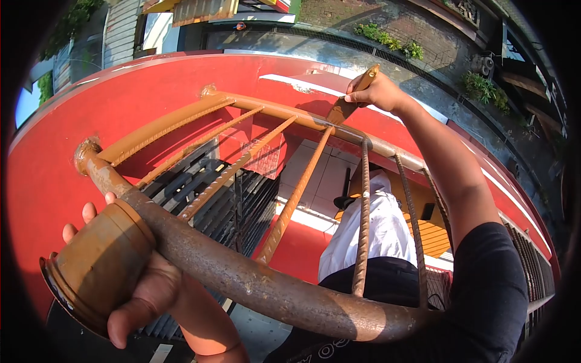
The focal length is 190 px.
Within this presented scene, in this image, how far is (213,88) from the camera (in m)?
0.531

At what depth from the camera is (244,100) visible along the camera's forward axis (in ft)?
1.643

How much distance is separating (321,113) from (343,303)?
20.42 inches

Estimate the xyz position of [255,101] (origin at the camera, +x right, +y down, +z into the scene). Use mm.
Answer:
(-105, -243, 499)

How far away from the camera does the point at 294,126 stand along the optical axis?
1.991 feet

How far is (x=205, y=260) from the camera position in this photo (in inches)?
5.42

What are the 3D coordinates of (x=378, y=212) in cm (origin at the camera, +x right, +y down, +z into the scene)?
(28.6, 9.0, 56.6)

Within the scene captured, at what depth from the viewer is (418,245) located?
0.211 meters

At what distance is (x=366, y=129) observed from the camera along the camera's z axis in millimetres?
527

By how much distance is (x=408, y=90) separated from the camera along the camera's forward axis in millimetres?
3764

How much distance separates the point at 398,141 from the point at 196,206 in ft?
1.842

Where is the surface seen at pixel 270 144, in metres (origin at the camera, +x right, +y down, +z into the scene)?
(-0.078, -0.147, 0.670)

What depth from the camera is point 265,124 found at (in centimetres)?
63.0

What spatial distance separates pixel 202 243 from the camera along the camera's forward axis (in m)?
0.148

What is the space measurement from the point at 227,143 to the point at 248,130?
0.113 meters
